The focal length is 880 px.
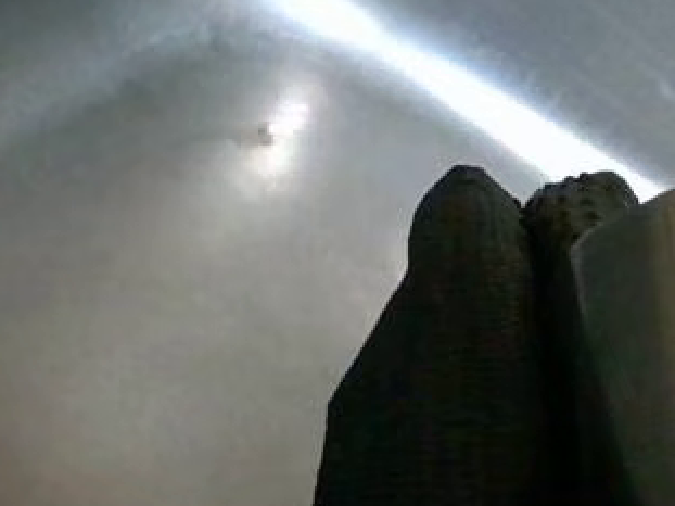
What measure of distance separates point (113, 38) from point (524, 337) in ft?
0.929

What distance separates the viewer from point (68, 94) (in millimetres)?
314

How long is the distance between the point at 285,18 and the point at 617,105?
0.134m

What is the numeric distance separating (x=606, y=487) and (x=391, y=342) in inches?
0.76

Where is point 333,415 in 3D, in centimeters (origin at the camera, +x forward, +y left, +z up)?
(7.0, 0.0, -1.3)

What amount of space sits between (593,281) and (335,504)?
0.025 m

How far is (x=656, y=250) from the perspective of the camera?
0.206ft

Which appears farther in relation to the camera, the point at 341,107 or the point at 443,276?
the point at 341,107

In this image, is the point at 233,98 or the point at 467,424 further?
the point at 233,98

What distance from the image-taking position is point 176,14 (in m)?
0.327

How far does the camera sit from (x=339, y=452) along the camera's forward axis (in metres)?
0.067

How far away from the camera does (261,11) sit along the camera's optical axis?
0.335m

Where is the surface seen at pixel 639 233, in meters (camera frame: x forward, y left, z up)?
(0.064, -0.023, 0.001)

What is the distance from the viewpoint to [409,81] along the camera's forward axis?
34.1 cm

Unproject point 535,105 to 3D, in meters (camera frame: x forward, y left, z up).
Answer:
(0.333, -0.078, 0.059)

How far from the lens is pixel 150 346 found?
0.285 meters

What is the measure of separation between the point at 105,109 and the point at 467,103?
136 millimetres

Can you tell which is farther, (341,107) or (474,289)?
(341,107)

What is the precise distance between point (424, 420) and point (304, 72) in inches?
11.55

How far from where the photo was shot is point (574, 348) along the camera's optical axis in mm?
66

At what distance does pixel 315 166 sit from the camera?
1.093 feet
